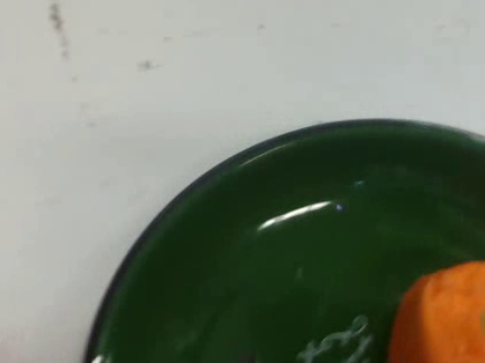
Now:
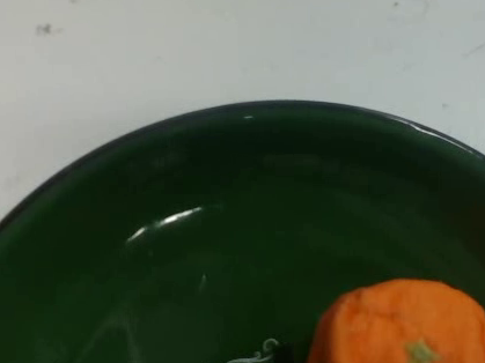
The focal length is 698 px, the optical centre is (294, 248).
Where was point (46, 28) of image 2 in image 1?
[147, 64]
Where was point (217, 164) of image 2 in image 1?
[307, 175]
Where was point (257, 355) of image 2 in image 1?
[350, 329]
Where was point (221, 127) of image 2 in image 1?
[311, 145]
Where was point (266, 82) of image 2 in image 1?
[337, 102]
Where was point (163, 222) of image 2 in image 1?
[265, 225]
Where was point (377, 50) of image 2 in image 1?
[430, 69]
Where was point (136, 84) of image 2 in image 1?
[226, 109]
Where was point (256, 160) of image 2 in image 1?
[339, 170]
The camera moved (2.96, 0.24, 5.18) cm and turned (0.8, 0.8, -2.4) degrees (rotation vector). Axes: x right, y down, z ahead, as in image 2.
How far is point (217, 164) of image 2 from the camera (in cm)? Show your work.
In image 1: (307, 175)
Lens distortion: small
With the camera's turn undone = (307, 175) rotated by (-0.8, -0.8, 2.4) degrees = (300, 185)
Shift in x = 300 − 217 = 83 px
Pixels from centre = 300 − 294 = 6 px
Depth = (focal length × move right − pixels from centre × move ahead) / shift = (698 × 2.96 − 6 × 5.18) / 83 = (2066.08 − 31.08) / 83 = 2035 / 83 = 24.5 cm
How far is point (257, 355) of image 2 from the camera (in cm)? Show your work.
In image 1: (350, 329)
Lens distortion: small
With the camera's turn undone = (350, 329) rotated by (-0.8, -0.8, 2.4) degrees = (337, 341)
Shift in x = 337 − 257 = 80 px
Pixels from centre = 337 − 294 = 43 px
Depth = (focal length × move right − pixels from centre × move ahead) / shift = (698 × 2.96 − 43 × 5.18) / 80 = (2066.08 − 222.74) / 80 = 1843.34 / 80 = 23.0 cm
